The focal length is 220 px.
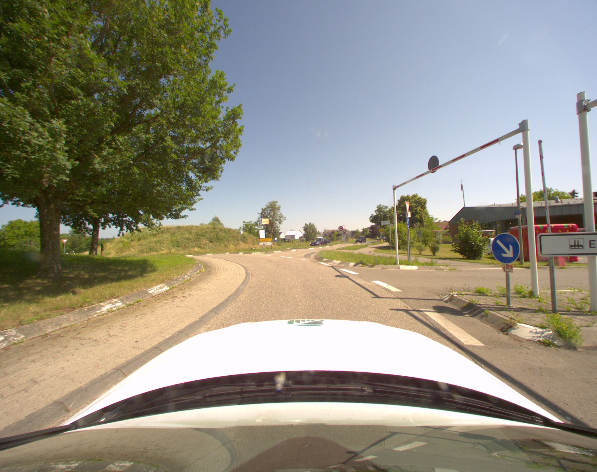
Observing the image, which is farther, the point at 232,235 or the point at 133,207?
the point at 232,235

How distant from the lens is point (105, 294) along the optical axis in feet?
16.3

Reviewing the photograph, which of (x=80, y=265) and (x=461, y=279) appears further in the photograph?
(x=80, y=265)

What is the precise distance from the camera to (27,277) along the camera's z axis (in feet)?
19.4

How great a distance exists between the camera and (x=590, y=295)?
4.91m

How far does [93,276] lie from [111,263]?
283 cm

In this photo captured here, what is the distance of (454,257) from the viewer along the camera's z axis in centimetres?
1599

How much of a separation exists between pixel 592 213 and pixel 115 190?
44.1m

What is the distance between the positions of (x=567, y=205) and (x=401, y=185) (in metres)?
25.6

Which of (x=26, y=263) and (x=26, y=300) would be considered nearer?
(x=26, y=300)

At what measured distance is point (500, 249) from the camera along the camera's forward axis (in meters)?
4.48

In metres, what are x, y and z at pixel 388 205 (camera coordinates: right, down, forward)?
(19.69, -6.59, 51.46)

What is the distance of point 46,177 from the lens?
3.50m

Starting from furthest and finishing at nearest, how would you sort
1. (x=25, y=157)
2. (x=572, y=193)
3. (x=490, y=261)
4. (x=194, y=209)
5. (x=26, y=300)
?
(x=572, y=193)
(x=490, y=261)
(x=194, y=209)
(x=26, y=300)
(x=25, y=157)

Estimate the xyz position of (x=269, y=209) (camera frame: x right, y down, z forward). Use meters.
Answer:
(-3.71, -2.80, 25.23)

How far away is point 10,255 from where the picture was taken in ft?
26.4

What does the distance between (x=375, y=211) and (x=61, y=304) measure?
5295 centimetres

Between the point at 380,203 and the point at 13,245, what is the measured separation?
9943 cm

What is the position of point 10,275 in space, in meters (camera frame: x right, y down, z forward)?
(-7.73, 1.07, 5.90)

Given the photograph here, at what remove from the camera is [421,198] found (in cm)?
5295

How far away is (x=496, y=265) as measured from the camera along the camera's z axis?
11224 millimetres

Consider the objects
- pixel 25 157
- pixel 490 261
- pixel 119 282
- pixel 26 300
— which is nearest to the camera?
pixel 25 157

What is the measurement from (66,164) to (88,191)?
4007 mm
